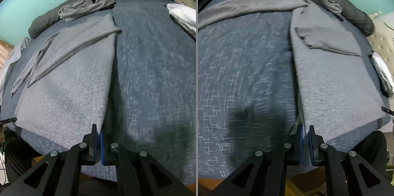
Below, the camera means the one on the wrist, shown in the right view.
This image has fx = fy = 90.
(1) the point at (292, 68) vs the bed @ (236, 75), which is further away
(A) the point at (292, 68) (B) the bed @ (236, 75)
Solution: (A)
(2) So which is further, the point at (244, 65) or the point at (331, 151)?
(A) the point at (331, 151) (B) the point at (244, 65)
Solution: (B)
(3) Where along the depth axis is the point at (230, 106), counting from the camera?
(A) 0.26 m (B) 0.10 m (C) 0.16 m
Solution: (B)
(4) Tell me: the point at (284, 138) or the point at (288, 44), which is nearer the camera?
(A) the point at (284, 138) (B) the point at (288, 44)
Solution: (A)
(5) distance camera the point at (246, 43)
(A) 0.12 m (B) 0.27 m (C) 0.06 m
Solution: (A)
